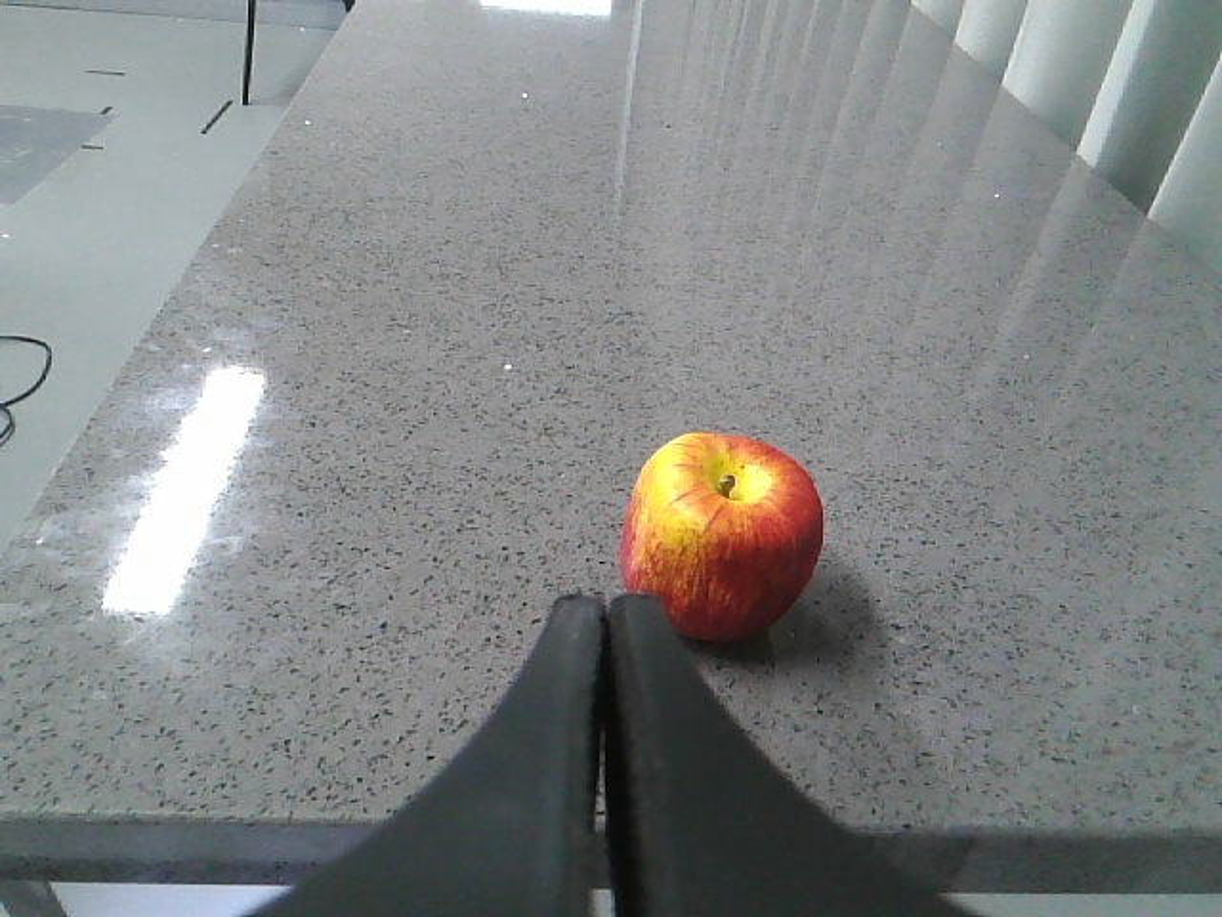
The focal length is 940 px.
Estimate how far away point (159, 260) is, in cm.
225.4
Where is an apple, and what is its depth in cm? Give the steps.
Position in the image: (722, 526)
Opposite edges: (688, 634), (753, 440)
Size in the image = √((753 − 688)² + (634 − 440)²) = 205 px
True size ≈ 7.4 cm
Distance from the camera = focal length × true size ÷ size in the image = 940 × 7.4 ÷ 205 = 33.9 cm
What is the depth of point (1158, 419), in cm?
50.4
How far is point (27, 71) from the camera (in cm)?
312.1
